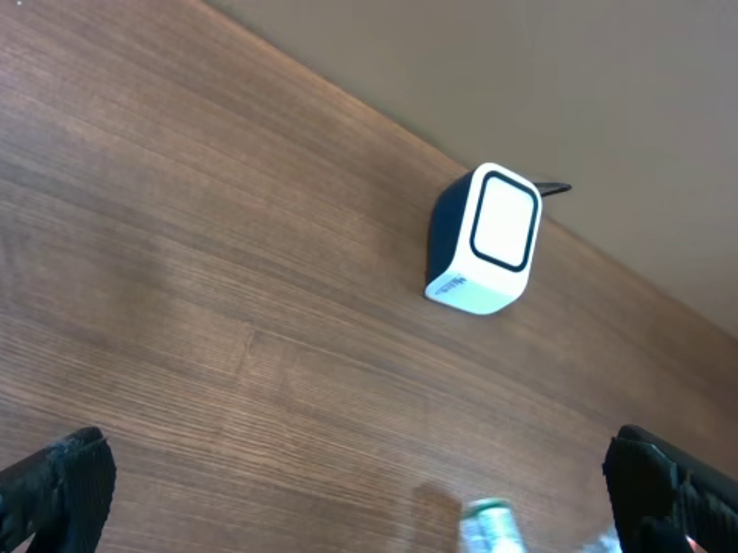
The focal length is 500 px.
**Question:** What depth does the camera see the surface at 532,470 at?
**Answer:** Somewhere near 48.2cm.

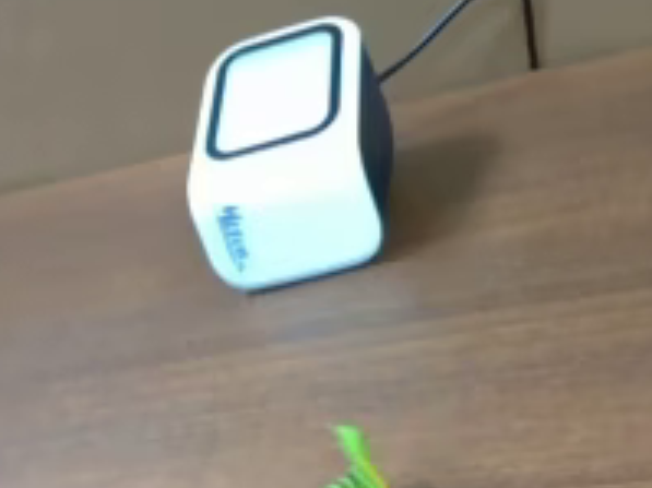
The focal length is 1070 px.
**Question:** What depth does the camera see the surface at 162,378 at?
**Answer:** Somewhere near 50.1cm.

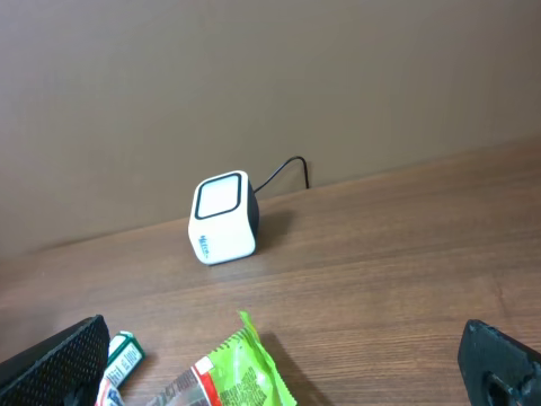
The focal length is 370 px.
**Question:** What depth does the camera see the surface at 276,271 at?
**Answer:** Somewhere near 45.0cm.

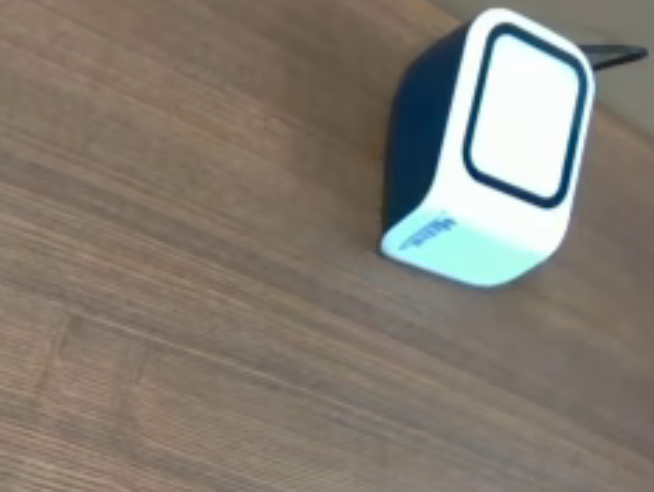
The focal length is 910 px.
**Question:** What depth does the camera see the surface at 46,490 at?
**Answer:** Somewhere near 35.2cm.

